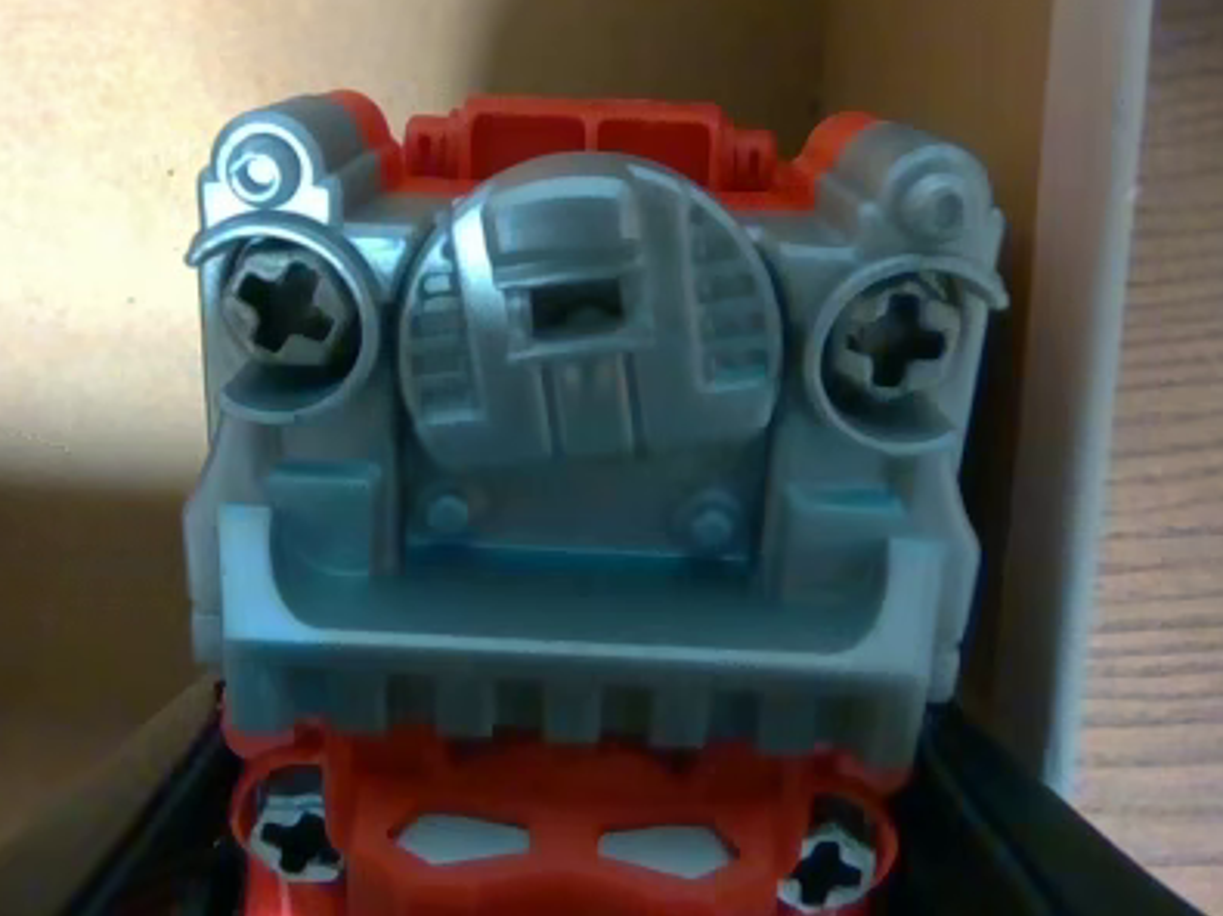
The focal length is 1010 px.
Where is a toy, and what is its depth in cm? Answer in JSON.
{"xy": [583, 549], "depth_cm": 7.2}
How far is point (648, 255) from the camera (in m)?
0.065
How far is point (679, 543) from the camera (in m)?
0.071
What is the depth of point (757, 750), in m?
0.069
